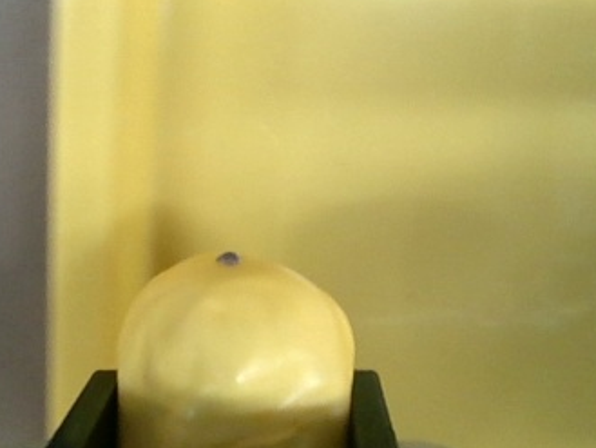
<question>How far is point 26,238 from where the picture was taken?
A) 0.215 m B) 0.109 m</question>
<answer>A) 0.215 m</answer>
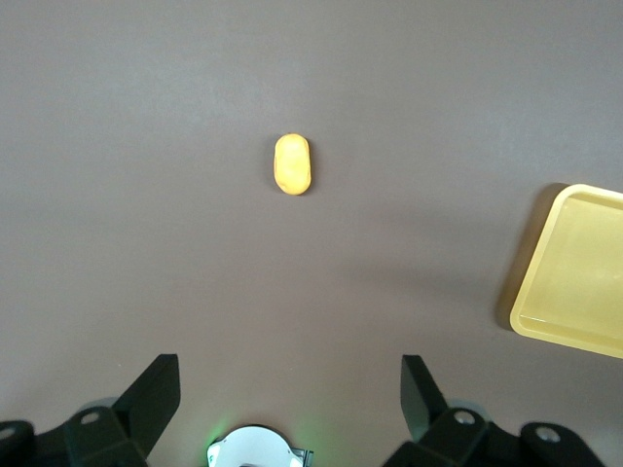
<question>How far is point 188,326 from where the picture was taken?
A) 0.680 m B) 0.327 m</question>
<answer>A) 0.680 m</answer>
